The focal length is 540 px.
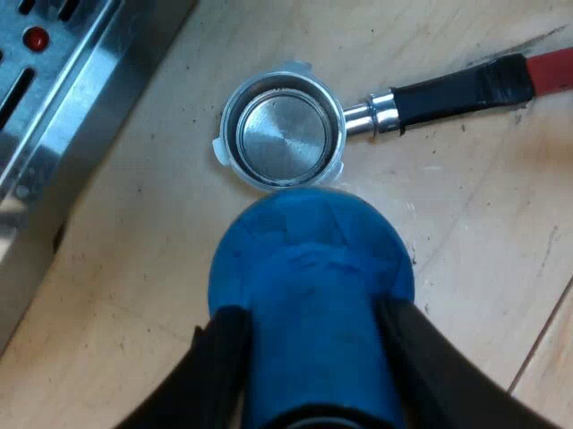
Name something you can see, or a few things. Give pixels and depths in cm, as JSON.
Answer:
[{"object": "blue tamper", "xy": [309, 277], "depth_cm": 10.8}, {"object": "metal holder", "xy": [285, 136], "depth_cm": 27.7}]

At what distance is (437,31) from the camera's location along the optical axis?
30.5 centimetres

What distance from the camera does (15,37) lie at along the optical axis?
0.764ft

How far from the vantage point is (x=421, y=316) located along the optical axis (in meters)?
0.107

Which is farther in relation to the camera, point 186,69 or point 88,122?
point 186,69

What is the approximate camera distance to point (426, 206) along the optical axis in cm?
30.1

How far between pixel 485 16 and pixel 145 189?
0.212 metres

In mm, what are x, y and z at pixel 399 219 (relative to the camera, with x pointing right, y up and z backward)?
(59, 5, -300)

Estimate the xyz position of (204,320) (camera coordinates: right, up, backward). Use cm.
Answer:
(-4.8, -5.0, -29.0)

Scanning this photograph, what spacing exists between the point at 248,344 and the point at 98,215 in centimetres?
21.0

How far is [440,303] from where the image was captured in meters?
0.300

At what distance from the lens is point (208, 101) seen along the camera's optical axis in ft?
0.964

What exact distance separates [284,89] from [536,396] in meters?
0.216

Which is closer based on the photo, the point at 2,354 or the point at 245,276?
the point at 245,276

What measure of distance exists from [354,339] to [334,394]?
0.015 meters

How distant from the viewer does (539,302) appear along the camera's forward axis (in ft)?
0.999

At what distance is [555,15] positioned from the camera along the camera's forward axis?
31.0 centimetres

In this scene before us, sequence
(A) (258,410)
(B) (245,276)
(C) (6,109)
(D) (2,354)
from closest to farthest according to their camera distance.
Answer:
(A) (258,410)
(B) (245,276)
(C) (6,109)
(D) (2,354)
